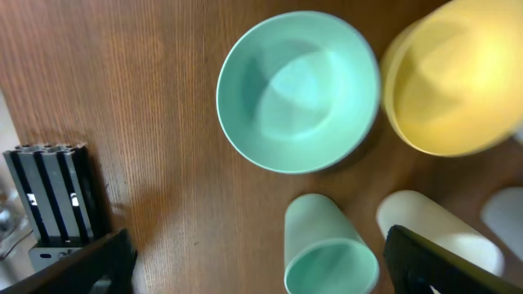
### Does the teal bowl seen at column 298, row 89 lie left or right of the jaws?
right

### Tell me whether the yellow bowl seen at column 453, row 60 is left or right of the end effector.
right

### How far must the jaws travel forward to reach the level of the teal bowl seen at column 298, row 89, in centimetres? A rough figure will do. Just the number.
17

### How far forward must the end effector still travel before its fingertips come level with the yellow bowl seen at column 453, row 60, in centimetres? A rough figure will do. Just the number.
17

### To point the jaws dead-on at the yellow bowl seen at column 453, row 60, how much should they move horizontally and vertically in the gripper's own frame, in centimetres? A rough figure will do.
17 to the right, 4 up

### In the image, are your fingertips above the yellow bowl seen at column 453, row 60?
no

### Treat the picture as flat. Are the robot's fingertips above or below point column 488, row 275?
above

